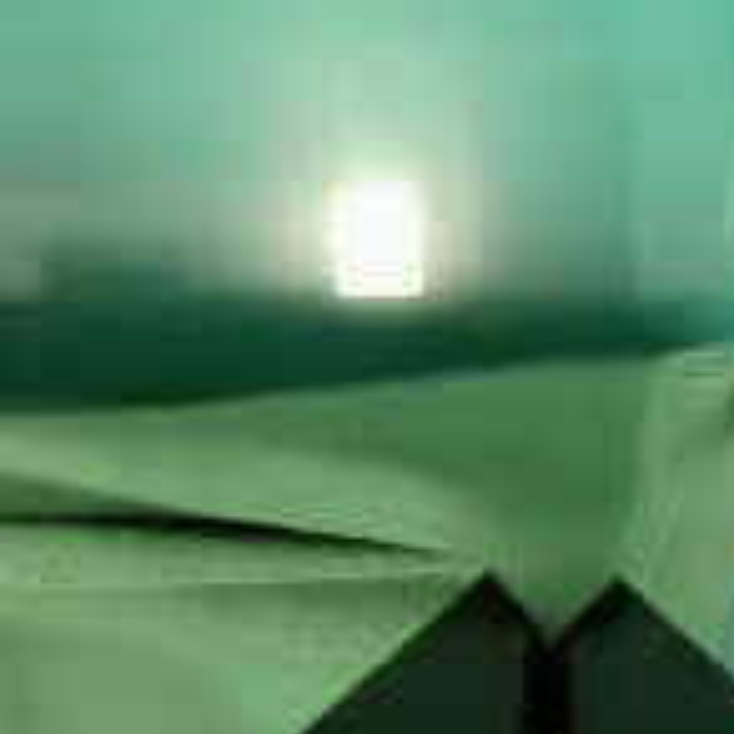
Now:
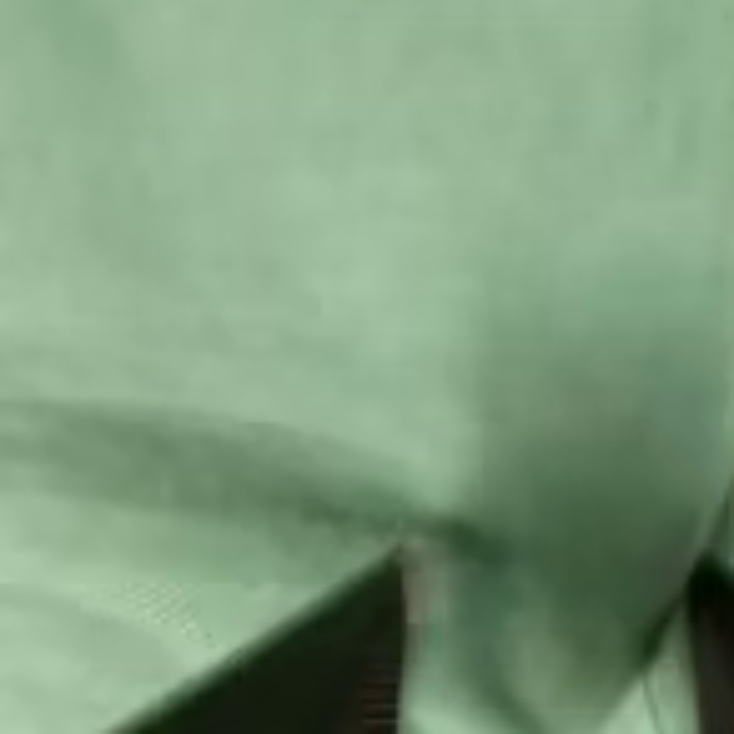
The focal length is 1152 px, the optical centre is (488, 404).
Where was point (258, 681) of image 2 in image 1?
on the gripper
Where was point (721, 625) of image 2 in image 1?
on the gripper
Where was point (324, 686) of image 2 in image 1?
on the gripper
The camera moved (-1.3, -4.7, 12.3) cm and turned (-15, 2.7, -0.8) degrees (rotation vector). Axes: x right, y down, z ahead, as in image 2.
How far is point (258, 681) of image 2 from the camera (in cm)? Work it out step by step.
In image 1: it moves with the camera, so can't triangulate
Depth by eye ≈ 12.0 cm
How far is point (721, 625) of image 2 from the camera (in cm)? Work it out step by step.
In image 1: it moves with the camera, so can't triangulate
Depth by eye ≈ 14.2 cm
